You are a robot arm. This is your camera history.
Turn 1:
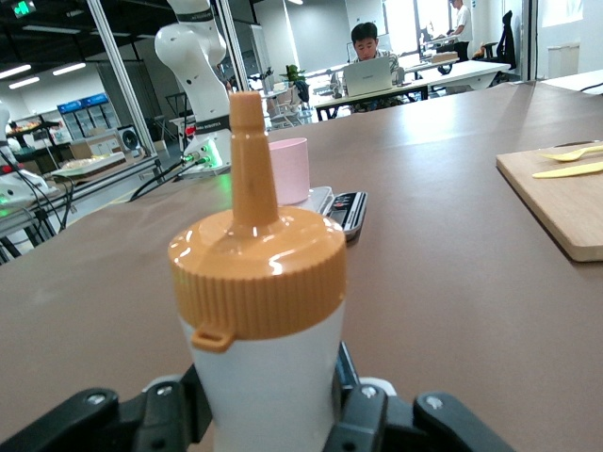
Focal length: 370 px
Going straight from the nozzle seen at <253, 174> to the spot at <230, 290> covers 3 centimetres.
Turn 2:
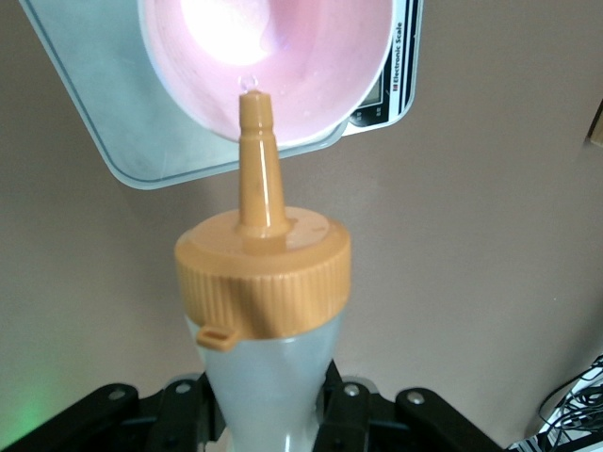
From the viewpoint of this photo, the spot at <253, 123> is 10 centimetres away.
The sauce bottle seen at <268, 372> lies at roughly 10 centimetres from the camera.
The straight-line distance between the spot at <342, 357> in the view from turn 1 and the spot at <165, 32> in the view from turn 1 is 101 centimetres.
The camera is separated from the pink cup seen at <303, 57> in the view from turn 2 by 17 centimetres.
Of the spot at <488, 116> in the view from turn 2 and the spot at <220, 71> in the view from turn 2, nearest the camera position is the spot at <220, 71> in the view from turn 2.
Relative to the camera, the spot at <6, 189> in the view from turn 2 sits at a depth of 23 centimetres.
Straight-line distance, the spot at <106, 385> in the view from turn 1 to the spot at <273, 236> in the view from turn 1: 29 centimetres.
